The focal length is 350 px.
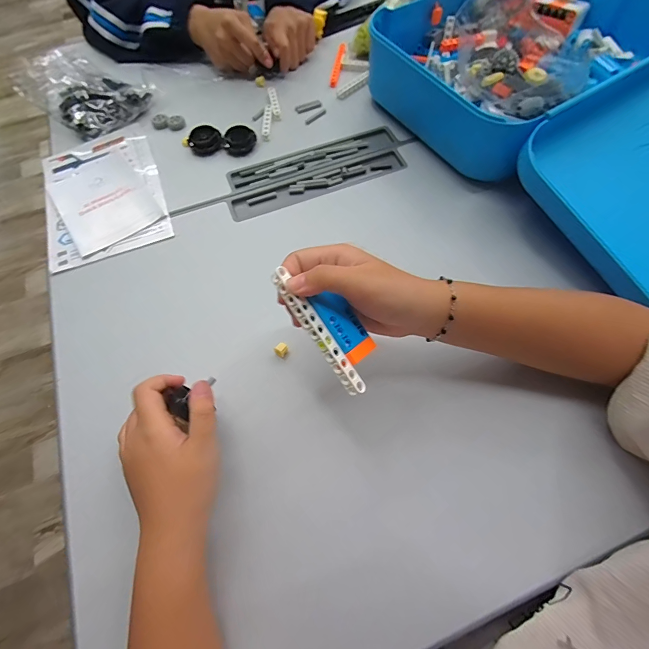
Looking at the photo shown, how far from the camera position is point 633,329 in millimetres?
282

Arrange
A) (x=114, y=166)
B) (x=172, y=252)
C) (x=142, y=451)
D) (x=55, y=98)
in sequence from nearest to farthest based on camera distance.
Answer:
(x=142, y=451)
(x=172, y=252)
(x=114, y=166)
(x=55, y=98)

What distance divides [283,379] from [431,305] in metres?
0.17

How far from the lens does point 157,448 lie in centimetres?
26.2

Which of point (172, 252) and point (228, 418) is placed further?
point (172, 252)

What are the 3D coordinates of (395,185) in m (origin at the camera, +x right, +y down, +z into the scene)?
(0.093, -0.182, 0.460)

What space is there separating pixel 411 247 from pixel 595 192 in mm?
271

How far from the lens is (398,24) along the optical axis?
19.18 inches

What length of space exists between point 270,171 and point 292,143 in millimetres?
61

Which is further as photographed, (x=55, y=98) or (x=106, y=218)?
(x=55, y=98)

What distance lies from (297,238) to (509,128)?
264mm

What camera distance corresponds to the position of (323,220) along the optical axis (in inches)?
17.99

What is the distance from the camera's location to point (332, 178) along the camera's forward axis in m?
0.47

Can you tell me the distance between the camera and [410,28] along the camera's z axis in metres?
0.51

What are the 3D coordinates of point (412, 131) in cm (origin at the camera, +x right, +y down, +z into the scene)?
(12.1, -26.5, 48.5)

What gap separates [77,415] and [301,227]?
0.32 metres

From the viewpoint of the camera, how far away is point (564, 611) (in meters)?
0.26

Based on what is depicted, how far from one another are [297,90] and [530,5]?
0.36 metres

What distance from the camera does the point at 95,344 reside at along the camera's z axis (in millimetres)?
364

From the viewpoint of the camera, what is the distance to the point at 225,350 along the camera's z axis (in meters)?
0.38

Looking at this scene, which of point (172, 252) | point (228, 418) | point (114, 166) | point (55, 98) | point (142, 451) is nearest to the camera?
point (142, 451)

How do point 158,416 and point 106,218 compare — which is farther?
point 106,218

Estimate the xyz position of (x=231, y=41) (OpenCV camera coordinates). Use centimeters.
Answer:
(-13.8, -42.0, 52.2)
